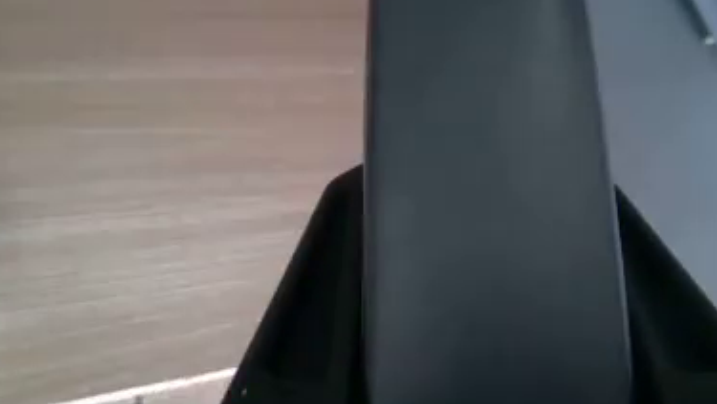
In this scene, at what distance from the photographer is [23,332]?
0.427m

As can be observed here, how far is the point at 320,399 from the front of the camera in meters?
0.075

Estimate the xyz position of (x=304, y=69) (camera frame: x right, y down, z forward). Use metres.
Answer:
(-0.046, -0.117, 0.567)

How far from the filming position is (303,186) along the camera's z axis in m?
0.519

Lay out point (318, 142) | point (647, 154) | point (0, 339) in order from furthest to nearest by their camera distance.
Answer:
point (647, 154)
point (318, 142)
point (0, 339)

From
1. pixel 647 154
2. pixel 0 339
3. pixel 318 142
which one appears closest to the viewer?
pixel 0 339

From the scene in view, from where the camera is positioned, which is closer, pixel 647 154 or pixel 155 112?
pixel 155 112

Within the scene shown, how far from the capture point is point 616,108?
162.0cm

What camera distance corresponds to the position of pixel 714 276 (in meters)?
1.472

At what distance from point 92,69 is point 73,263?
0.162 metres

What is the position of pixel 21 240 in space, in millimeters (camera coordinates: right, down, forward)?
(-232, 27, 451)

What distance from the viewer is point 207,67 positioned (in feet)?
1.784

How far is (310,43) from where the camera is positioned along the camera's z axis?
58.1 centimetres

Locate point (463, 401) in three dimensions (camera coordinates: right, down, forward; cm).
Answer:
(1.3, 2.4, 7.2)

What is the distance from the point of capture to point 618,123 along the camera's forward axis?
5.250 feet

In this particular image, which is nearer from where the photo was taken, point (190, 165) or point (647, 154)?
point (190, 165)

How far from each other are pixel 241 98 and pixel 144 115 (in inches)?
3.10

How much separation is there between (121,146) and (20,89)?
87 mm

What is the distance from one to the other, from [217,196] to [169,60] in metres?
0.129

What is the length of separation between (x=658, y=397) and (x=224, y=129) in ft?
1.579

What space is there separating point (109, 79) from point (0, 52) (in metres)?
0.080

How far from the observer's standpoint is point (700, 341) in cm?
8.0
